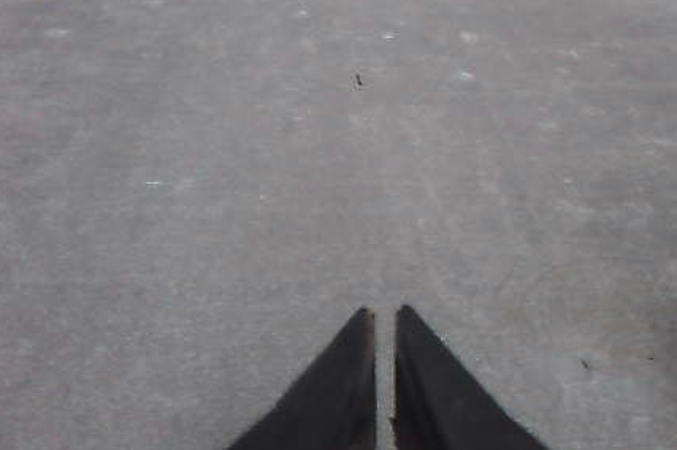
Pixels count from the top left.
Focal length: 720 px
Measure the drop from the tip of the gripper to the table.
0.123 m
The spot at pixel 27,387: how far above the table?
0.000 m
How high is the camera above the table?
0.213 m
